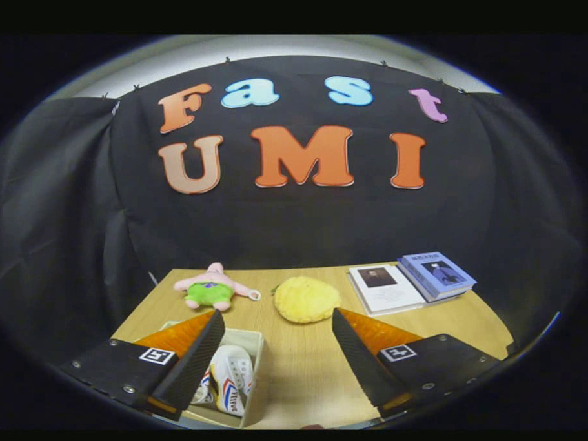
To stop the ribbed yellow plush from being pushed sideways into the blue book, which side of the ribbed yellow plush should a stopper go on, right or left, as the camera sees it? Right
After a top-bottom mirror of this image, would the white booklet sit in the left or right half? Right
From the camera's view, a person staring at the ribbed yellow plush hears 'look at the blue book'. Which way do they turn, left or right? Right
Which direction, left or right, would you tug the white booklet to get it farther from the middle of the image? Right
